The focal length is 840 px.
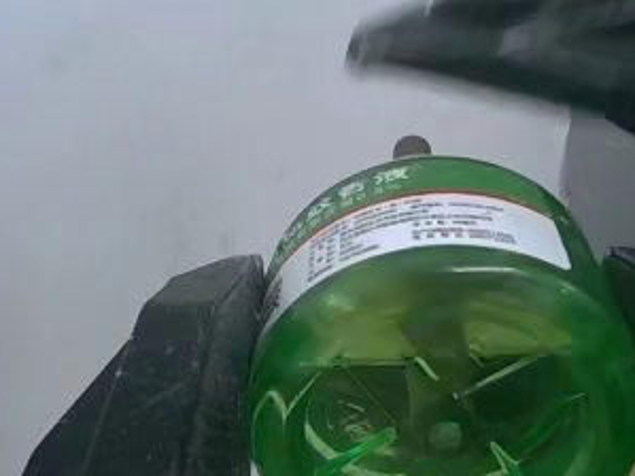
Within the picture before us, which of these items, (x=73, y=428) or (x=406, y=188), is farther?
(x=406, y=188)

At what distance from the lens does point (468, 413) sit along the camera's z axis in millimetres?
87

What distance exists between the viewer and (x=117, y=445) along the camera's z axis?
6.6 centimetres

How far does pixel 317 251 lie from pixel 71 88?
0.168 m

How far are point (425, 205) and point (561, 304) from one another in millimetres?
19

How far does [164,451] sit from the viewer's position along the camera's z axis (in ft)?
0.213

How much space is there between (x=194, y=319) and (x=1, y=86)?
15.9cm

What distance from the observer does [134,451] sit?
2.58 inches

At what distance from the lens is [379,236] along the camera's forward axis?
0.086 m

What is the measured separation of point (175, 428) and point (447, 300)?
0.095 feet

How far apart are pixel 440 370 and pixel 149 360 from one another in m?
0.029

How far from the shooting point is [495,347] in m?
0.083

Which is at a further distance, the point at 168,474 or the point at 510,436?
the point at 510,436

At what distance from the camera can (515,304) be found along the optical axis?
81mm

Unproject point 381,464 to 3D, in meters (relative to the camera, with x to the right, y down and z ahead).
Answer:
(0.007, 0.024, 0.091)

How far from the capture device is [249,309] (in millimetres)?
94

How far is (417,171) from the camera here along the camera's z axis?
9.8 cm

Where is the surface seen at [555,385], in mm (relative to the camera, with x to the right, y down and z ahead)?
(24, 15, 84)

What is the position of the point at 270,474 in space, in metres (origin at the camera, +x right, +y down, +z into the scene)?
(-0.005, 0.025, 0.090)
